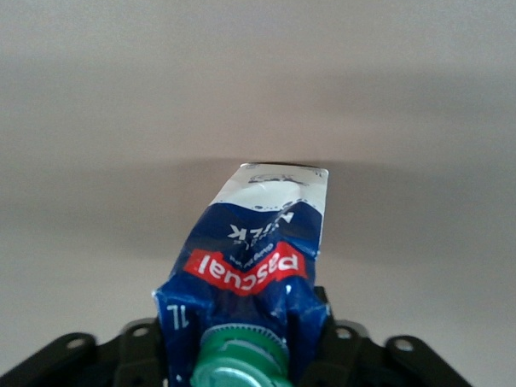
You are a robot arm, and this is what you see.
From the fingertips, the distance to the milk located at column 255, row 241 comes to 46 mm.
